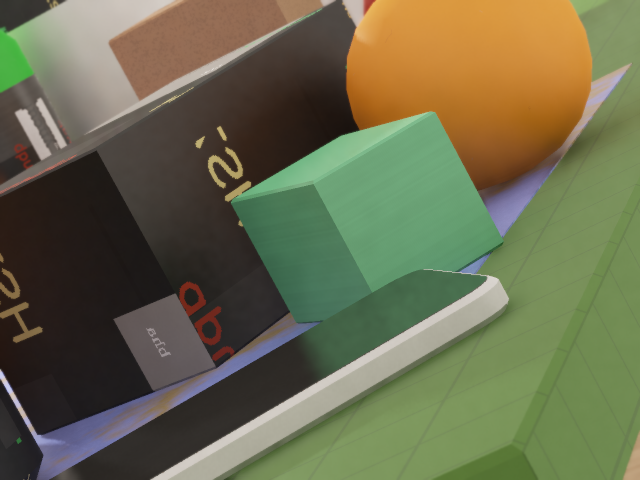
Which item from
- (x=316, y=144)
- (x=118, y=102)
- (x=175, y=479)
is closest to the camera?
(x=175, y=479)

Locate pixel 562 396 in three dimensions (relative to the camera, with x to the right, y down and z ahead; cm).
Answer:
(4.7, 3.0, 49.6)

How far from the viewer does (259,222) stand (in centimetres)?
69.1

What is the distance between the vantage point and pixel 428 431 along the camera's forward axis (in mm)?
503

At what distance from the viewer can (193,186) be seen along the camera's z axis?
72.2 centimetres

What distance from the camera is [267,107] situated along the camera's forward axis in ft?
2.477

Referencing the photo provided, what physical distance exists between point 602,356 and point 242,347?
0.199 m

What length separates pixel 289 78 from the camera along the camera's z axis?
0.766m

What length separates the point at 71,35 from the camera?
1.053 meters

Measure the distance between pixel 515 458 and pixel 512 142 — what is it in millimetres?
283

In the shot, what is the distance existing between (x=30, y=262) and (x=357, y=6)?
3673 millimetres

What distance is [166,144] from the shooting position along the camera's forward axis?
719 mm

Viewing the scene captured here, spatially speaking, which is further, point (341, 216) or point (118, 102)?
point (118, 102)

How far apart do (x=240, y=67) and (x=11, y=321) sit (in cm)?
10.0

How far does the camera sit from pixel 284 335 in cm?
70.2

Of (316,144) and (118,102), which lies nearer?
(316,144)

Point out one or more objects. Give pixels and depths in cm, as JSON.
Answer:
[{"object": "block", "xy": [366, 216], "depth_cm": 64.6}]

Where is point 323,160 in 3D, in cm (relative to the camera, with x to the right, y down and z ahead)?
(0.1, -2.1, 67.6)
